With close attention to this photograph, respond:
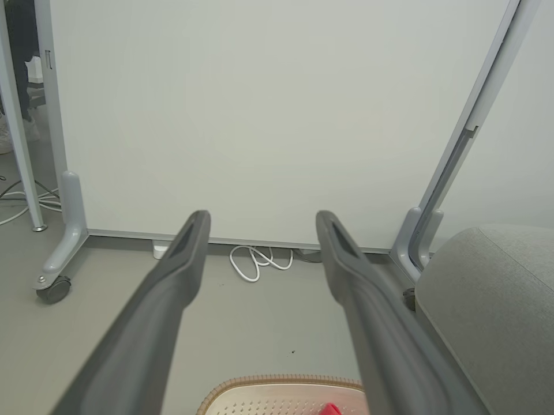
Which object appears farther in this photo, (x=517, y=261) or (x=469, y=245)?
(x=469, y=245)

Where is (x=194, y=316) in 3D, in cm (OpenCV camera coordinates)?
(-19.2, 25.4, 65.5)

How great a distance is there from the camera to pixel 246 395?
1.331 ft

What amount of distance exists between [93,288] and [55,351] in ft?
0.548

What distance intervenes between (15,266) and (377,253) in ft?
3.487

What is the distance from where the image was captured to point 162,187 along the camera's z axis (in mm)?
708

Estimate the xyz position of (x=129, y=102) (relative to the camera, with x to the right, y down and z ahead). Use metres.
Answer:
(-0.322, -0.230, 0.599)

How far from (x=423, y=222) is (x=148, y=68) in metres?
0.861

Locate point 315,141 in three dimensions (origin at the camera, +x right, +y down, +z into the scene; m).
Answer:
(0.097, -0.165, 0.700)

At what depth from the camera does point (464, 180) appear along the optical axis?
818 millimetres

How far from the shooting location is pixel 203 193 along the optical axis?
28.80 inches

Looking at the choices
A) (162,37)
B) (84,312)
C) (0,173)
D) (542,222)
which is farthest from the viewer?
(0,173)

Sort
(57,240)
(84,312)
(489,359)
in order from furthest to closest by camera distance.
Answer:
(57,240) > (84,312) > (489,359)

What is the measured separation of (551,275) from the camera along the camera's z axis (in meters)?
0.436

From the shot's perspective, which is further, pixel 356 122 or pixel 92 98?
pixel 356 122

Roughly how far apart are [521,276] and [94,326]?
81.4 centimetres

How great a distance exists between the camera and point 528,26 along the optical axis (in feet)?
2.010

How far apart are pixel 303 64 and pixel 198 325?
2.064ft

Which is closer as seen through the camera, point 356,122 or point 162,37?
point 162,37

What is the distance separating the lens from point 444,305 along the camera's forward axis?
1.918ft

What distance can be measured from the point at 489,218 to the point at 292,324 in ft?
2.374

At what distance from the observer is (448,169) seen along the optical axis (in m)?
0.796

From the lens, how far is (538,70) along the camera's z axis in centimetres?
66.5
